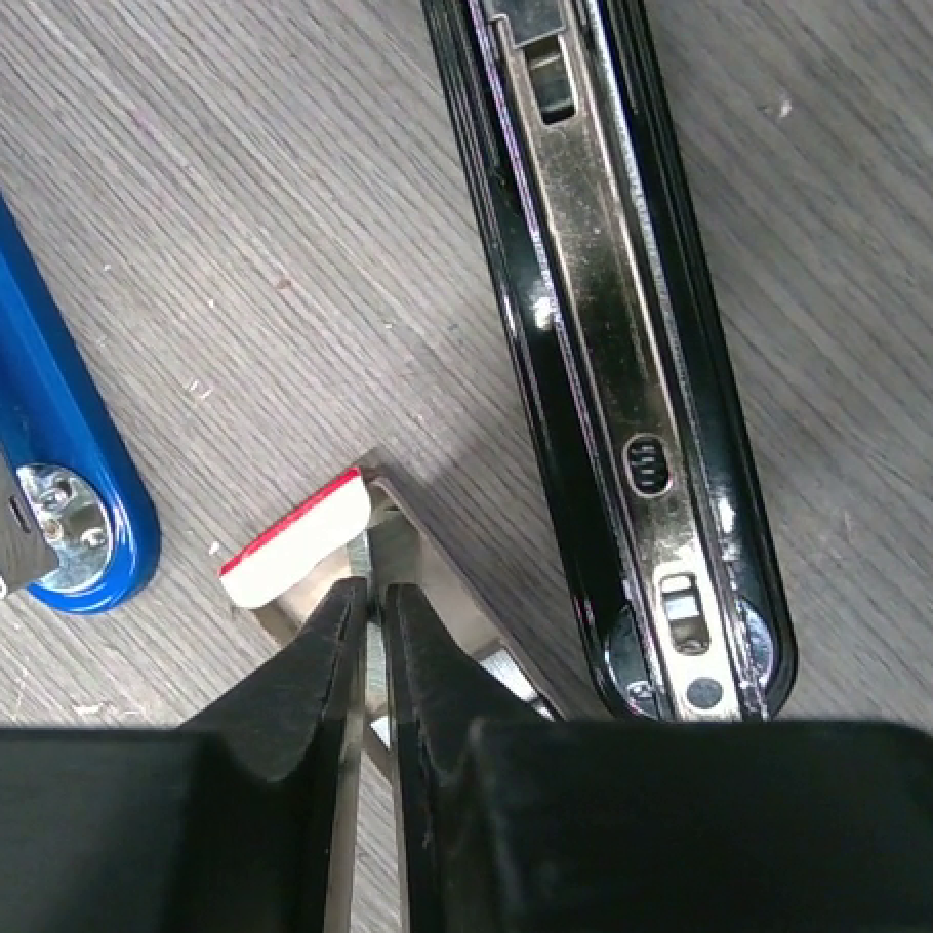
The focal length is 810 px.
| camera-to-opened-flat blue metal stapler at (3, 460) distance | 155 mm |
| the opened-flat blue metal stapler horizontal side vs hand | left |
